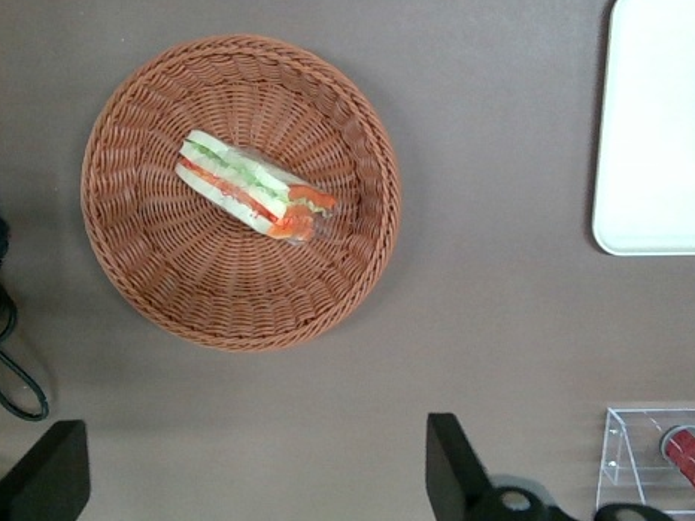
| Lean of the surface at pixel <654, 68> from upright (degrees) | 90 |
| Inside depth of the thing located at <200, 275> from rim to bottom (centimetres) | 4.3 |
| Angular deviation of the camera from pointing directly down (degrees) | 16 |
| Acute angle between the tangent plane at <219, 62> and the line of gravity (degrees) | 31 |
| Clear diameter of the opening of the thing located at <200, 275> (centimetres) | 27.7 |
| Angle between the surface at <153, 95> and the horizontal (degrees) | 54 |
